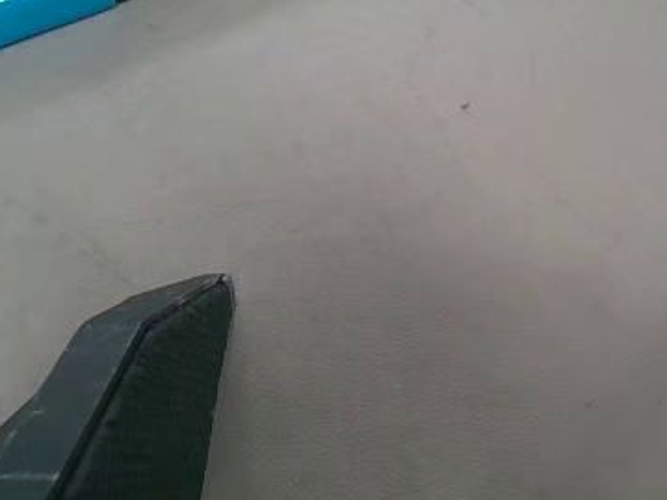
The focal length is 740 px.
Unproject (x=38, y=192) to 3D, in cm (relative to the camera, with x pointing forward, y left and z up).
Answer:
(11.6, 4.4, 0.9)

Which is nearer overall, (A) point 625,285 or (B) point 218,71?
(A) point 625,285

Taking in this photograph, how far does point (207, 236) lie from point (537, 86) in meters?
0.06

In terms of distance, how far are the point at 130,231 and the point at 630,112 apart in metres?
0.08

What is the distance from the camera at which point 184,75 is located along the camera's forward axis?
126 mm

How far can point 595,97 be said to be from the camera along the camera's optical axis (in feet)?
0.39

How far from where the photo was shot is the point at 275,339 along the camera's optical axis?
4.01 inches

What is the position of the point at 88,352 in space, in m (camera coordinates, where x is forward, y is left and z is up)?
(0.074, 0.024, -0.010)

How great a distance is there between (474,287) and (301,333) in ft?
0.08

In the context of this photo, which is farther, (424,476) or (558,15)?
(558,15)

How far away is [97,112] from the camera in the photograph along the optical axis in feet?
0.40

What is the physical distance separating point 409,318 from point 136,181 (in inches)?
1.87

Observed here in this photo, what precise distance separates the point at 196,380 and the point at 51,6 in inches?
3.00

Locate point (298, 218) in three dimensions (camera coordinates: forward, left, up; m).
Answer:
(0.111, 0.005, 0.005)

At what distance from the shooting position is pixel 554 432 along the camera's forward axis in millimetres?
92

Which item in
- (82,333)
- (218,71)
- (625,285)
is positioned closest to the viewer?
(82,333)

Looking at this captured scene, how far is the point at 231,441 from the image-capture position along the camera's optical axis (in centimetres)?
9.5

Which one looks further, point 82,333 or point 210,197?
point 210,197

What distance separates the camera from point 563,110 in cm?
11.8

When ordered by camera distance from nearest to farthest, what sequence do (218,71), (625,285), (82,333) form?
1. (82,333)
2. (625,285)
3. (218,71)

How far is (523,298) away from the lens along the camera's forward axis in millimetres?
102

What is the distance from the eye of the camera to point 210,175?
4.56 inches

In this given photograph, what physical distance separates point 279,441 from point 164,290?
0.080ft
